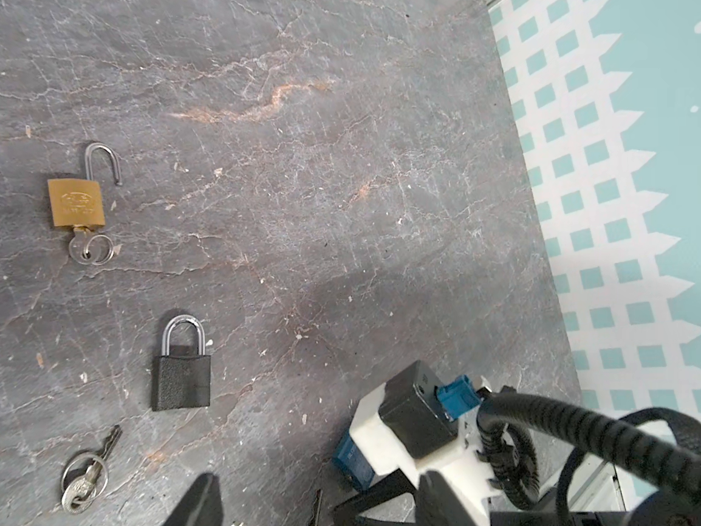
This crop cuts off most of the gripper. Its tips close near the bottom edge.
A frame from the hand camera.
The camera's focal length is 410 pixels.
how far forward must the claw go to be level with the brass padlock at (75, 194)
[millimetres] 151
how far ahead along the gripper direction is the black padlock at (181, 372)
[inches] 4.8
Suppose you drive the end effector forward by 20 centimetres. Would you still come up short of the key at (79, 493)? Nope
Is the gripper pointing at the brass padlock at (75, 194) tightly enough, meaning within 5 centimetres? Nope
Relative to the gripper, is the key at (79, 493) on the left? Yep
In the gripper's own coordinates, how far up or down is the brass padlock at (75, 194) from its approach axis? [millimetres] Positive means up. 21
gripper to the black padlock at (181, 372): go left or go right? left
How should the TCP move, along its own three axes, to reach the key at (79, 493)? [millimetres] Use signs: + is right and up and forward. (-113, -94, 70)
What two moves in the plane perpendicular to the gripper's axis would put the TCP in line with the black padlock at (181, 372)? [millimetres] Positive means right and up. (-75, -68)
